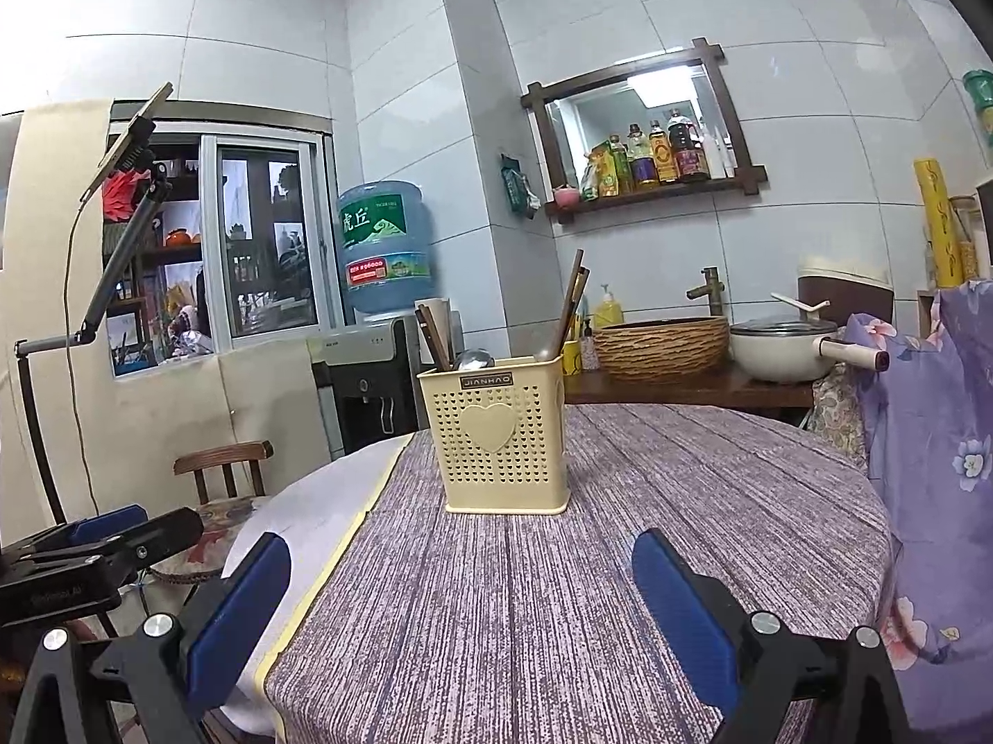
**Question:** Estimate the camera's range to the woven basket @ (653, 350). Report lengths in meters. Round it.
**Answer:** 0.92 meters

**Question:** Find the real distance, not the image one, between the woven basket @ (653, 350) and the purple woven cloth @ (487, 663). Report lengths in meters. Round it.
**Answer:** 0.87 meters

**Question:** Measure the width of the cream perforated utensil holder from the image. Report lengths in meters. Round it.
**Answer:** 0.13 meters

